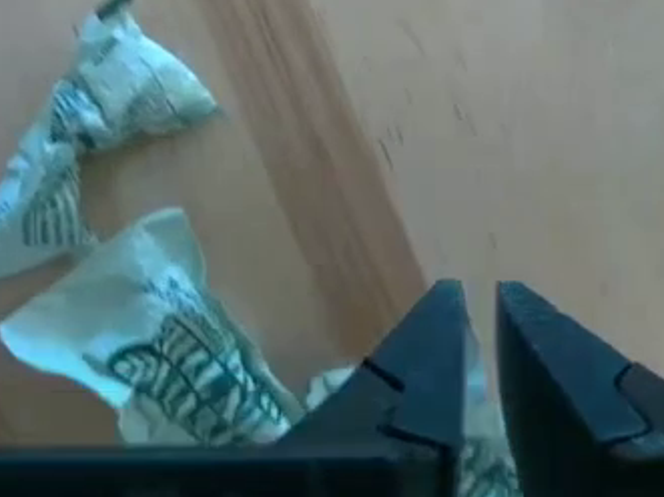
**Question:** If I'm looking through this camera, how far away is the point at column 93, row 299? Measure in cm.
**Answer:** Its depth is about 10.9 cm.

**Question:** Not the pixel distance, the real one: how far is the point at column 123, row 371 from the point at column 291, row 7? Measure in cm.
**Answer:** ~6.8 cm

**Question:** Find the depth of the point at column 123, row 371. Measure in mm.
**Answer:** That's 108 mm.

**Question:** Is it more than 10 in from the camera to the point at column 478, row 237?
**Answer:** no

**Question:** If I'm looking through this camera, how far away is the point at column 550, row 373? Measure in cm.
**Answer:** 7.4 cm or so.

